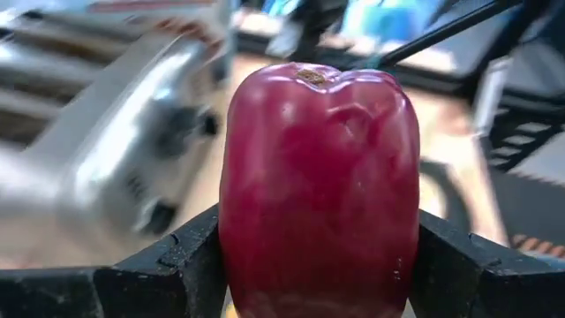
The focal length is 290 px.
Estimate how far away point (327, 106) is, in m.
0.068
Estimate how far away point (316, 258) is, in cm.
7.3
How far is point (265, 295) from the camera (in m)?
0.077
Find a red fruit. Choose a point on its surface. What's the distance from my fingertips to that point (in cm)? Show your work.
Where the fingertips would meet: at (311, 211), depth ~ 11.0 cm
Red fruit: at (319, 189), depth ~ 6.9 cm
Ahead = object depth - fingertip depth = 6.9 - 11.0 = -4.1 cm
Right of the fingertips ~ -0.2 cm
Down from the fingertips ~ -1.2 cm
Total distance = sqrt(ahead**2 + right**2 + down**2) = sqrt((-4.1)**2 + (-0.2)**2 + (-1.2)**2) = 4.3 cm
